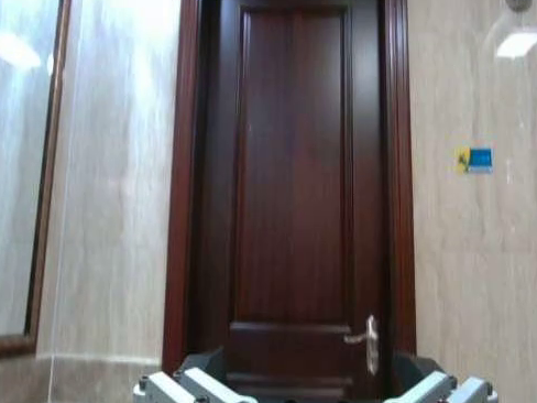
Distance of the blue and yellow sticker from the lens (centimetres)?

Approximately 126.7 cm.

